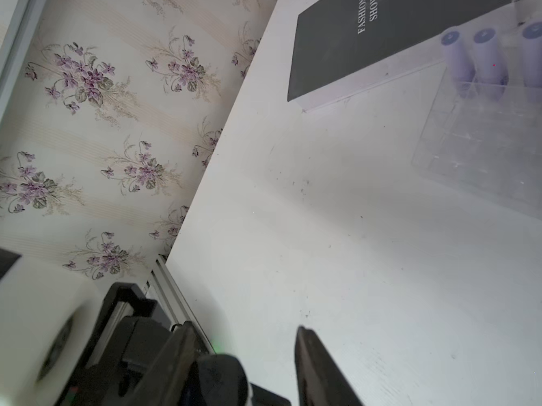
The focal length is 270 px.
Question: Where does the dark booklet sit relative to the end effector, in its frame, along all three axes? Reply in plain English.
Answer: To get to the dark booklet: 7.4 inches right, 4.4 inches up and 12.8 inches forward.

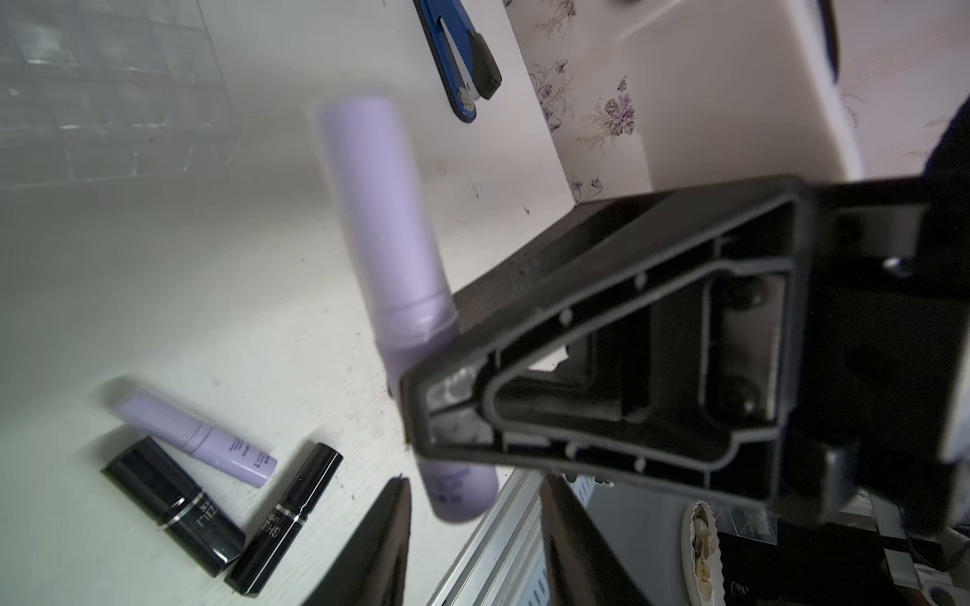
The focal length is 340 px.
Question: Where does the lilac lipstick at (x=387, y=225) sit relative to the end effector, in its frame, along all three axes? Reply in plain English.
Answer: To get to the lilac lipstick at (x=387, y=225): 0.6 inches left, 2.9 inches up and 0.3 inches back.

